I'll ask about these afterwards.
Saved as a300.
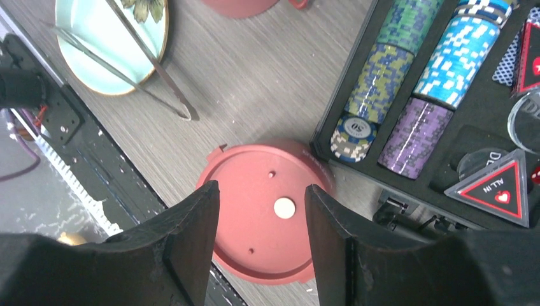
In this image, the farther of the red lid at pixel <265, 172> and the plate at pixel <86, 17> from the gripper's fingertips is the plate.
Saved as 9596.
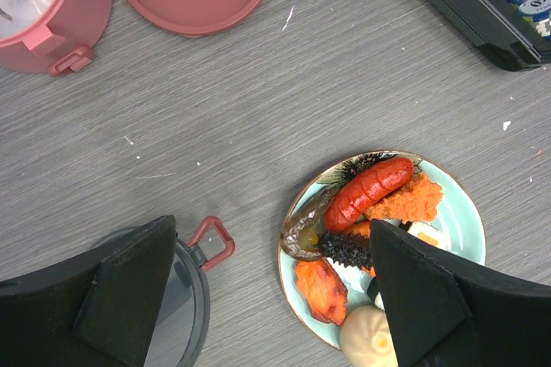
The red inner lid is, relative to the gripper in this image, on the left.
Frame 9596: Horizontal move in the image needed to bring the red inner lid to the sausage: right.
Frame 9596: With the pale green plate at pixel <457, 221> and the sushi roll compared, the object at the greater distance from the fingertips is the pale green plate.
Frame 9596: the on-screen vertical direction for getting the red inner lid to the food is down
